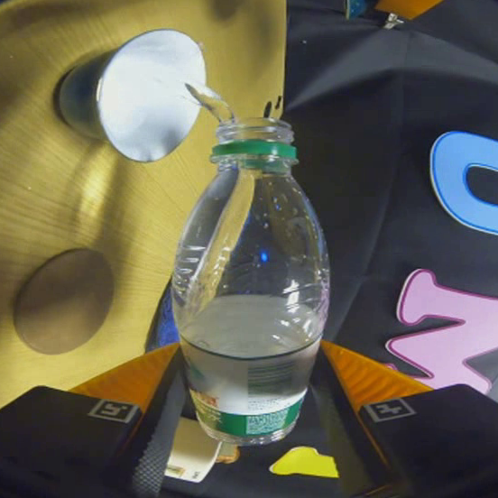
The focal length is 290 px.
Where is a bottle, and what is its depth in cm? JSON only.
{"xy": [250, 276], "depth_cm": 9.8}
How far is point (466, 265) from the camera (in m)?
0.485
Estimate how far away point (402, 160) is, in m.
0.496
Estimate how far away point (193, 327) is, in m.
0.104
